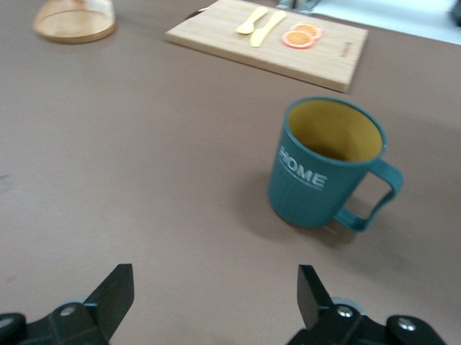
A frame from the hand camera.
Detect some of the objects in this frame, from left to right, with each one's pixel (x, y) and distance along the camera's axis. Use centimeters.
round wooden tray: [66, 21]; 51.8 cm
wooden spoon: [248, 26]; 52.1 cm
orange slice: [294, 39]; 50.4 cm
orange slice: [315, 30]; 53.3 cm
teal mug: [327, 146]; 27.2 cm
wooden cutting board: [331, 63]; 46.4 cm

